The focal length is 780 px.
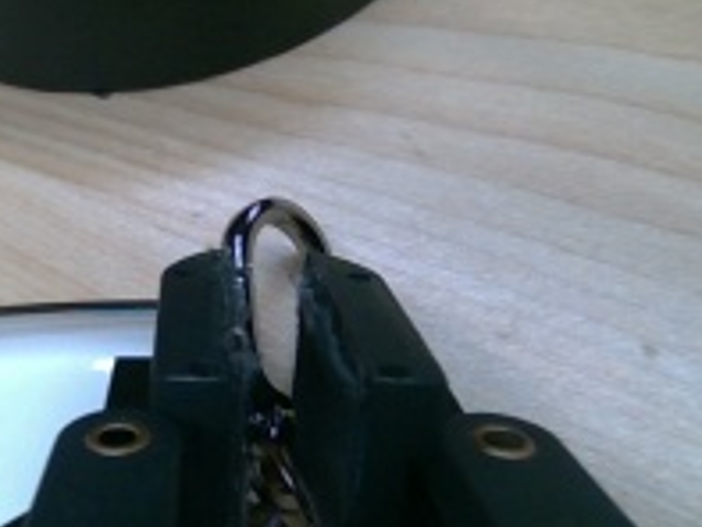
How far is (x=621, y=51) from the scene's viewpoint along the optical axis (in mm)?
145

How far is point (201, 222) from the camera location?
131 mm

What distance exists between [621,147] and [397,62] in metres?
0.04

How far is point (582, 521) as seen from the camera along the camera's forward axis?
0.214 feet

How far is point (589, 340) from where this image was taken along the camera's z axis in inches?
4.86

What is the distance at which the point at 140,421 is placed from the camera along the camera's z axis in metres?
0.07

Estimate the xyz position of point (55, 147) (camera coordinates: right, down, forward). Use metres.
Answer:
(-0.054, -0.022, 0.137)

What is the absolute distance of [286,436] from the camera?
0.09 m

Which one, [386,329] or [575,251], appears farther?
[575,251]

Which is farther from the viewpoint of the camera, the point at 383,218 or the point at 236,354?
the point at 383,218

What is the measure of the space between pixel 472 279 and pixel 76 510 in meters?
0.08

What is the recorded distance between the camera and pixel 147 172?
0.14 metres

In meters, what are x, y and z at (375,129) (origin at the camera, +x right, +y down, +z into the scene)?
(0.004, -0.023, 0.138)

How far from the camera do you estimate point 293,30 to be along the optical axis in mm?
141

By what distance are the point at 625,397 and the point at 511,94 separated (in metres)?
0.05

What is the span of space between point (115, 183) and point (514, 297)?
70mm

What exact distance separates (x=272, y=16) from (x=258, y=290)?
50mm

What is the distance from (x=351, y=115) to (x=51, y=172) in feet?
0.18

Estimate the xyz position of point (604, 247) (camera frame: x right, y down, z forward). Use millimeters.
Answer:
(38, -2, 130)

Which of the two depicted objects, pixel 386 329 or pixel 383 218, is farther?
pixel 383 218

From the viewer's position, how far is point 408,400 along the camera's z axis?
7.6cm
